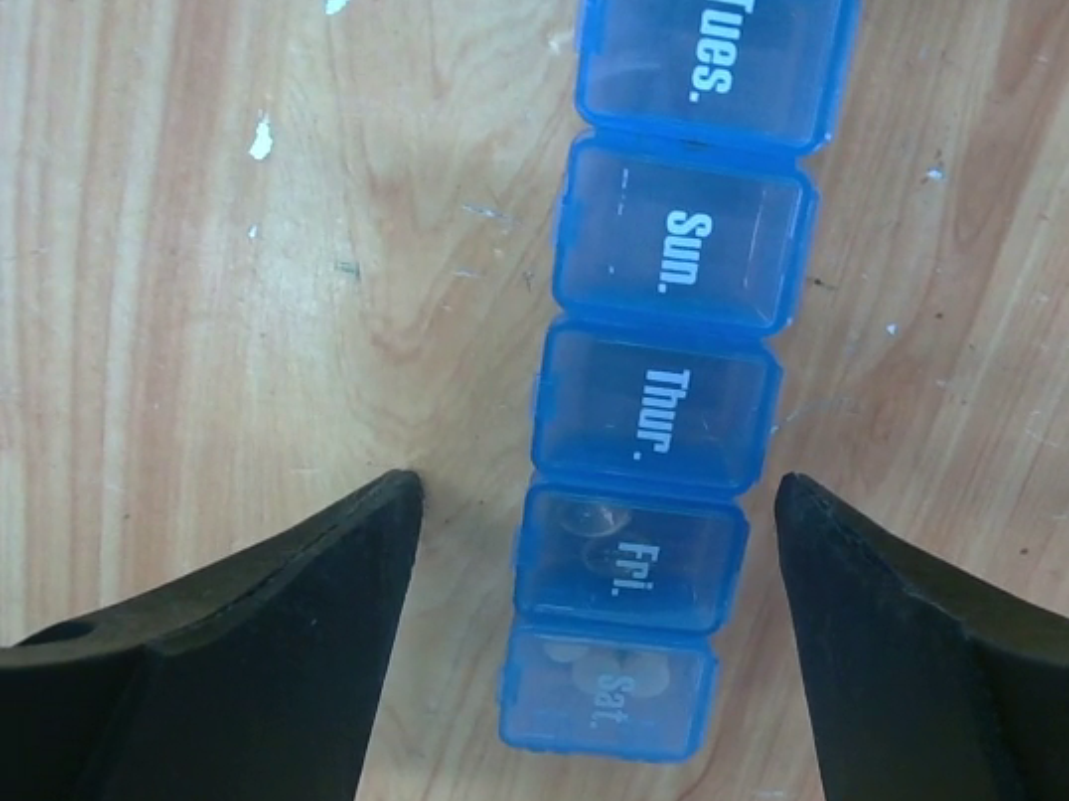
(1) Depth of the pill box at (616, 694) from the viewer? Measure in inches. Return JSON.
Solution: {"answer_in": 5.6}
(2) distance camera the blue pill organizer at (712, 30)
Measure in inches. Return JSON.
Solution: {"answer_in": 4.3}
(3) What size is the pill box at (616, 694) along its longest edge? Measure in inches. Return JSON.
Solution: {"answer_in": 1.6}
